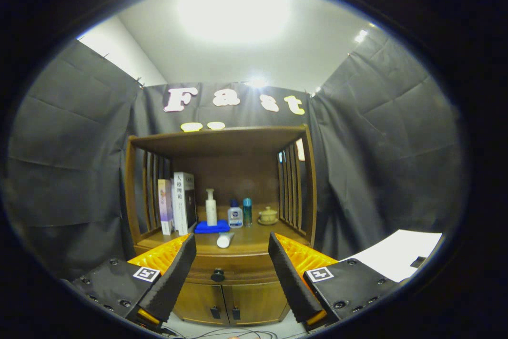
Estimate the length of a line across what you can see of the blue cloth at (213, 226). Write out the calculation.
Physical size ≈ 12.7 cm
Opposite edges: (195, 228), (228, 225)
Size in the image = sqrt((228 - 195)^2 + (228 - 225)^2) = 33 px
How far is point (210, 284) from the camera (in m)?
0.340
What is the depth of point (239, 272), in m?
0.352
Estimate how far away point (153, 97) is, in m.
1.167
